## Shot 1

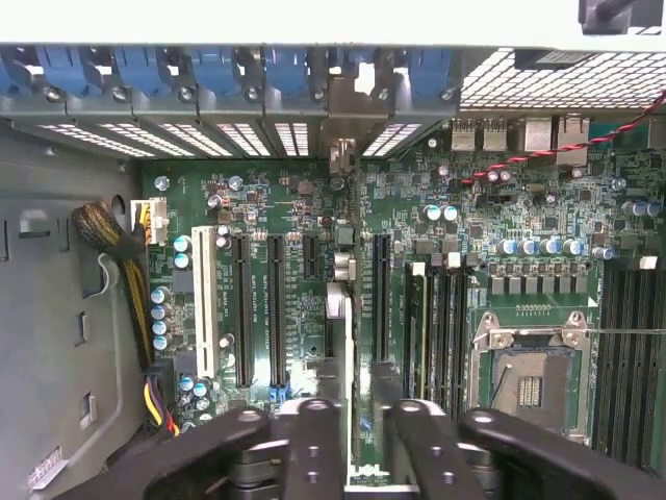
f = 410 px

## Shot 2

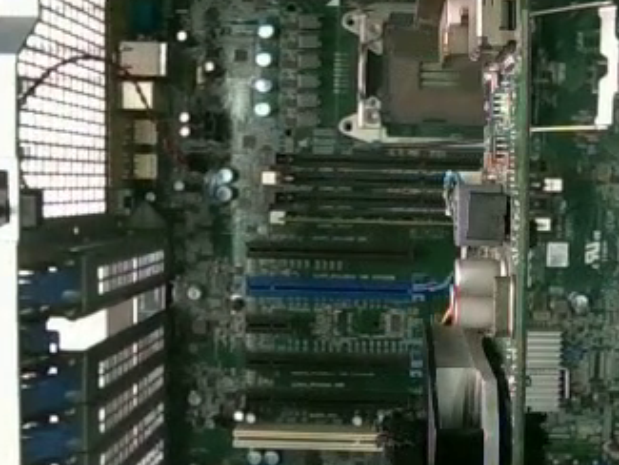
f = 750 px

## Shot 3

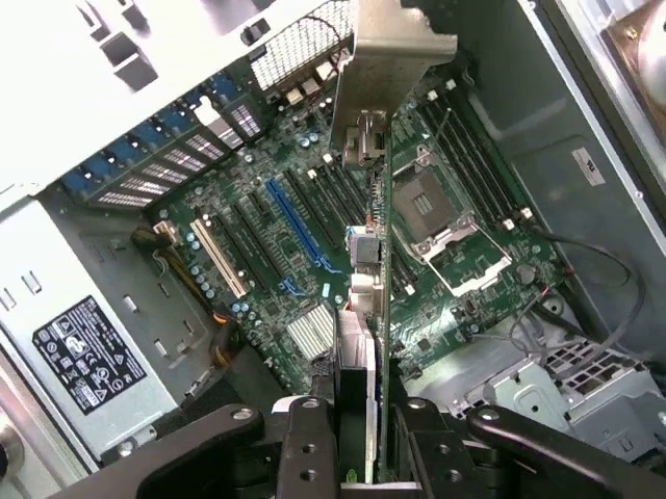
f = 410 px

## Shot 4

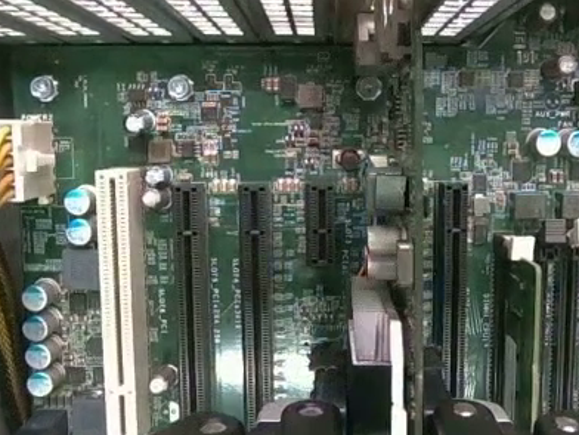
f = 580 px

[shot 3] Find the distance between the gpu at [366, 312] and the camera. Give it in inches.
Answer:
About 5.7 inches.
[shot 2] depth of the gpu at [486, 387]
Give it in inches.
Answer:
About 4.9 inches.
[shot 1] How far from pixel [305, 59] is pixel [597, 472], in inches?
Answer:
About 4.6 inches.
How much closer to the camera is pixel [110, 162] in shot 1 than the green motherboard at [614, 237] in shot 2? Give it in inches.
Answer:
7.2 inches.
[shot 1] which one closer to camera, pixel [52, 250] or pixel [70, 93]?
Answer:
Pixel [70, 93].
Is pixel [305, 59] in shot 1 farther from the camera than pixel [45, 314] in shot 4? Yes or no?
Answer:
No.
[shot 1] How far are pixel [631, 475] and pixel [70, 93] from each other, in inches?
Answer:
About 6.7 inches.
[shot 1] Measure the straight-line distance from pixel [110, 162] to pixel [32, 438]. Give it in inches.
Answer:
About 5.1 inches.
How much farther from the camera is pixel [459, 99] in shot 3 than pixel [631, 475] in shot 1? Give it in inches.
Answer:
12.7 inches.
